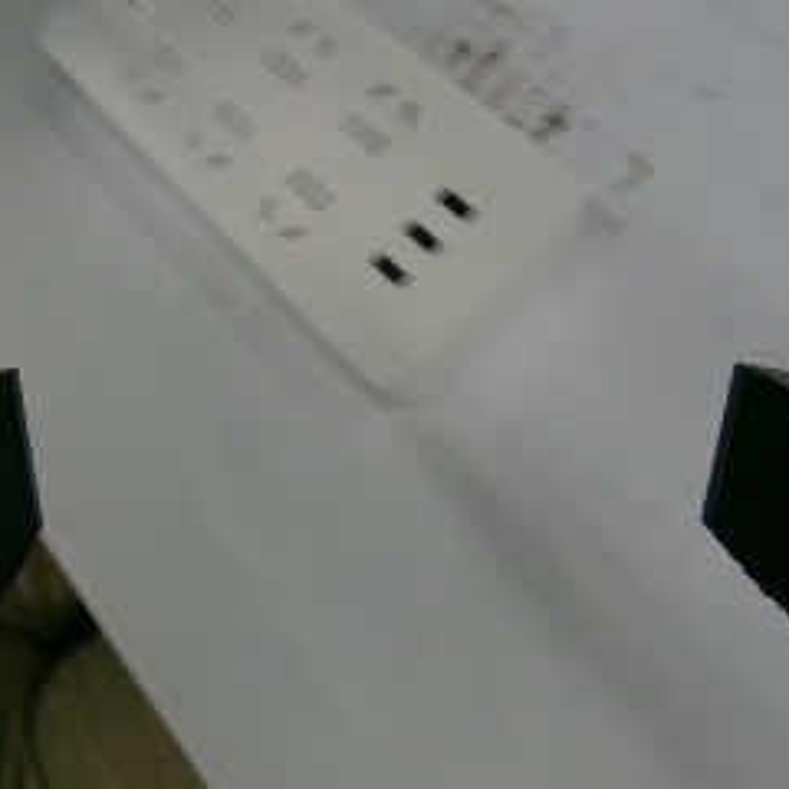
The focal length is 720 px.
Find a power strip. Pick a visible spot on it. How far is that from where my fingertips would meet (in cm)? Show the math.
Where the fingertips would meet: pixel (354, 435), depth ≈ 11.2 cm
Power strip: pixel (369, 185), depth ≈ 22.8 cm
Forward = object depth - fingertip depth = 22.8 - 11.2 = 11.6 cm
Right of the fingertips ≈ 1.4 cm
Down from the fingertips ≈ -7.3 cm
Total distance = √(forward² + right² + down²) = √(11.6² + 1.4² + (-7.3)²) = 13.8 cm
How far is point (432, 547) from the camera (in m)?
0.227
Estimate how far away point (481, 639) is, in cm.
21.7
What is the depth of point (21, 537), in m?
0.095
